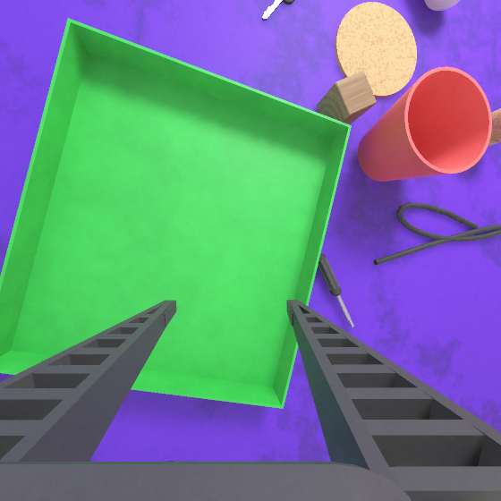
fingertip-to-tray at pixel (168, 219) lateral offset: left: 7.2 cm
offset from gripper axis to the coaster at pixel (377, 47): right: 15.4 cm and up: 22.4 cm
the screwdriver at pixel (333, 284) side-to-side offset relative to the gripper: right: 10.1 cm
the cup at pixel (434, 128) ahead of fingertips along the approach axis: 16.0 cm
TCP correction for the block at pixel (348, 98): right: 10.4 cm and up: 14.8 cm
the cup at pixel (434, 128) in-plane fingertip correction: right: 20.2 cm and up: 12.6 cm
